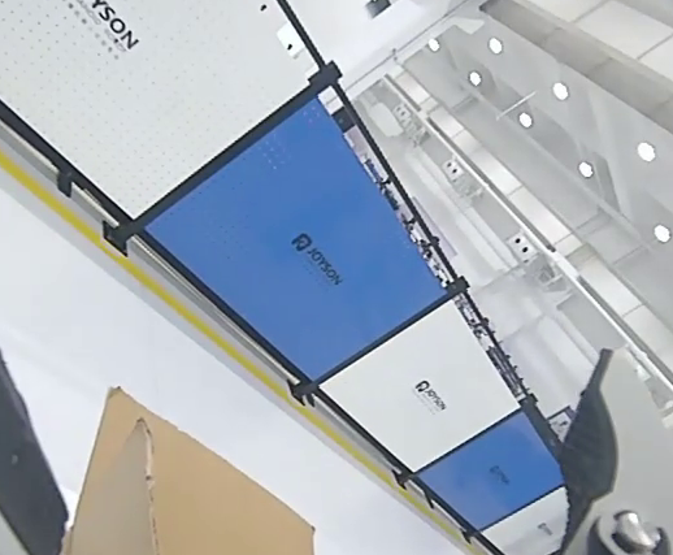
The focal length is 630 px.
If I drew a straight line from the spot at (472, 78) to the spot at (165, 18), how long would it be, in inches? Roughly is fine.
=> ~203in
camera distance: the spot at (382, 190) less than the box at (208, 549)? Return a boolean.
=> false
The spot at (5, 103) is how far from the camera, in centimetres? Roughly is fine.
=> ~229cm
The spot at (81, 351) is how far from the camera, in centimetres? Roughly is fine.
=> ~195cm
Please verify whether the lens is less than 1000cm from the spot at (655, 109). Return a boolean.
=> true
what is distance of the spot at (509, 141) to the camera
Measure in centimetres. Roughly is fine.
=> ~681cm
